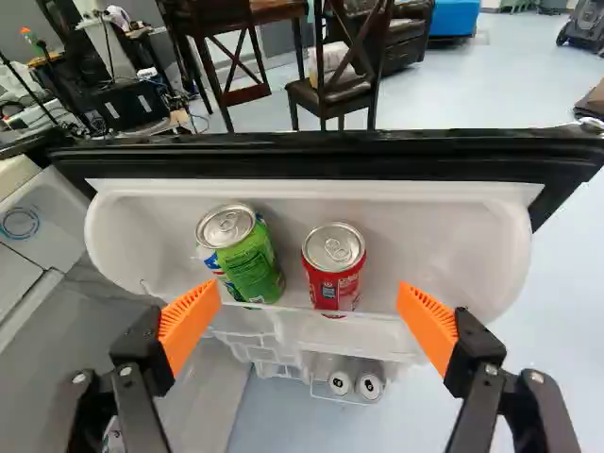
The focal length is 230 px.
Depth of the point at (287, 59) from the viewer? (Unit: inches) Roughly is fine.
roughly 131 inches
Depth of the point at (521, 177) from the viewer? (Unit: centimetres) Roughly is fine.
roughly 17 centimetres
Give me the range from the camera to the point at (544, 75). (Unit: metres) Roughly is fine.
roughly 2.20 metres
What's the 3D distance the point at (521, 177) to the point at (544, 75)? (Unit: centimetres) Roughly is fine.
roughly 340 centimetres
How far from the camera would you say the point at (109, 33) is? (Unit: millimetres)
roughly 1220 millimetres
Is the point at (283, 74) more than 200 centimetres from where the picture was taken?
yes
